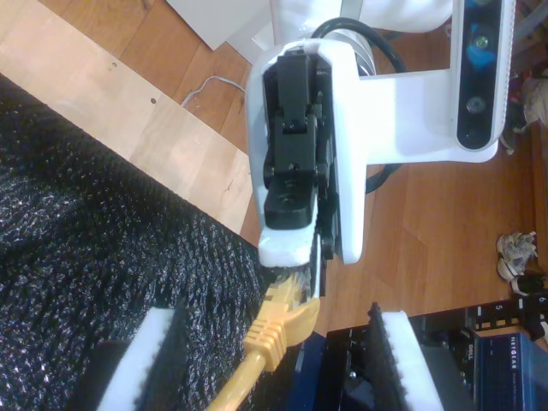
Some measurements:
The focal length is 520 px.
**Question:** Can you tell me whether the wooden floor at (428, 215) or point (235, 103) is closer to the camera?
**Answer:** Point (235, 103)

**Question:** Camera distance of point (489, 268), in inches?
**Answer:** 117.2 in

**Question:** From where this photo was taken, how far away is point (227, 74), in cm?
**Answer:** 203.3 cm

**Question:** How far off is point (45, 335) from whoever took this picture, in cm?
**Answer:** 42.2 cm

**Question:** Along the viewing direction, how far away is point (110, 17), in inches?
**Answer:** 68.2 in

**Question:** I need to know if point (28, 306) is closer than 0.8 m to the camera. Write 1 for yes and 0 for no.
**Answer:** 1

